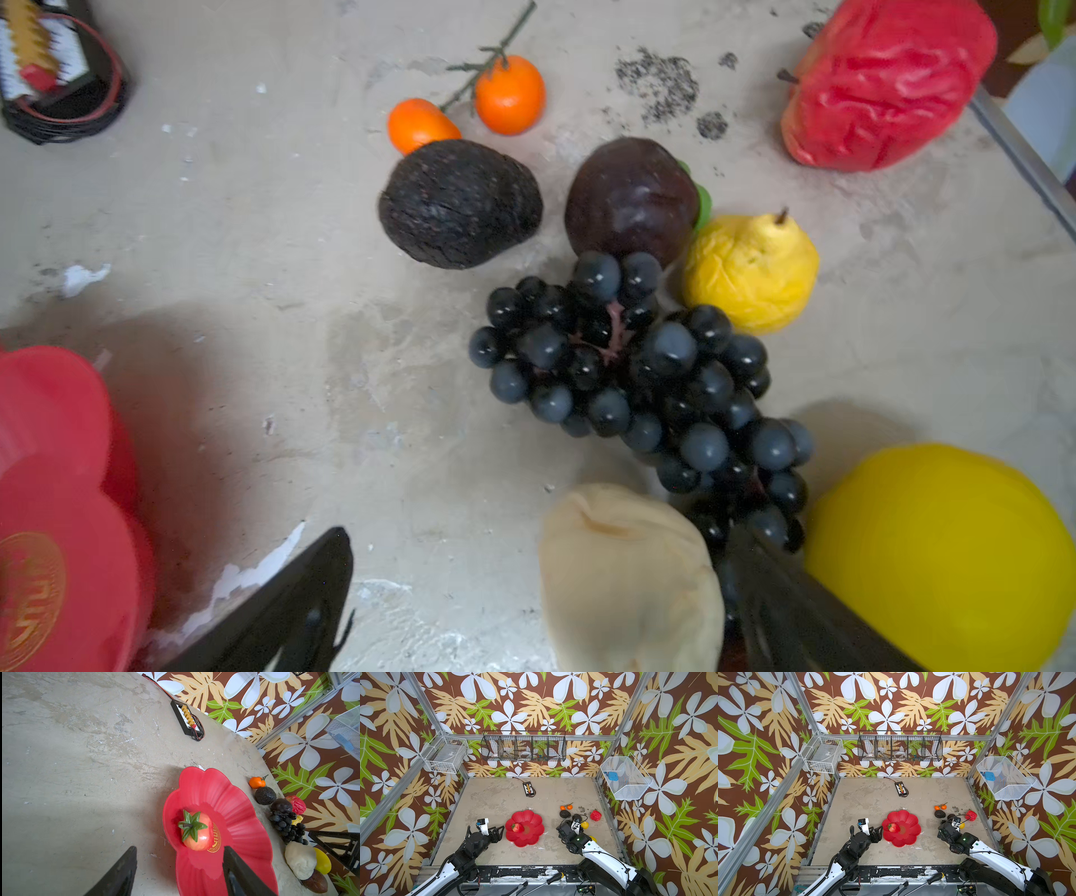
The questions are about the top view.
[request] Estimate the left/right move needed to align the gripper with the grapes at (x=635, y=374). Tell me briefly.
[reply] Best guess: 4.0 centimetres right.
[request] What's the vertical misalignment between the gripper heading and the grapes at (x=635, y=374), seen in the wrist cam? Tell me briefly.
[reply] Nudge it 0.7 centimetres up.
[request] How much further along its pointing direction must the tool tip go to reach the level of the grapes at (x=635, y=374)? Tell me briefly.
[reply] About 6.5 centimetres, forward only.
